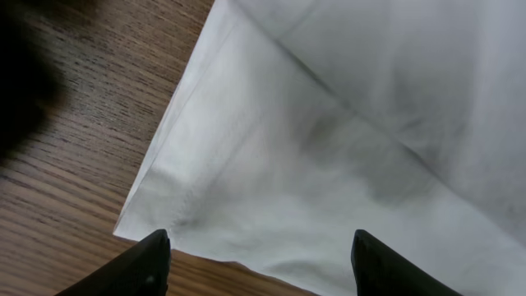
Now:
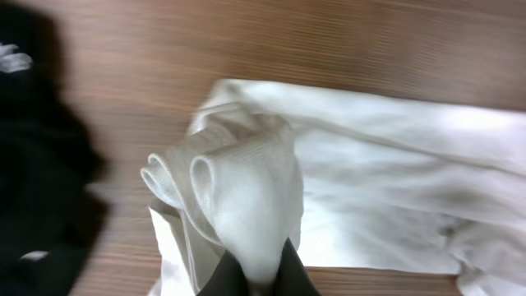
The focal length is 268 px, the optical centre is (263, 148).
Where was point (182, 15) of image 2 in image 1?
out of view
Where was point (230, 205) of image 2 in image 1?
moved
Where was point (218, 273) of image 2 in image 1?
on the gripper
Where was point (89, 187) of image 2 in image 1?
[27, 12]
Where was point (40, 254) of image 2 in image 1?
out of view
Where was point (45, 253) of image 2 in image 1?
out of view
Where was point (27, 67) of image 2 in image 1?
out of view
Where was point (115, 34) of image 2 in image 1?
out of view
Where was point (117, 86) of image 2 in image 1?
out of view
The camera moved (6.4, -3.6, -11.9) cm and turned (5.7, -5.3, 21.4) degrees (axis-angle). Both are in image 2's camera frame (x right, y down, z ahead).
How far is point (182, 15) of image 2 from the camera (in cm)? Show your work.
In image 1: out of view, so can't triangulate
Estimated depth ≈ 17.5 cm
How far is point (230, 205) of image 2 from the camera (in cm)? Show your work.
In image 1: it moved, so can't triangulate
Estimated depth ≈ 8.8 cm
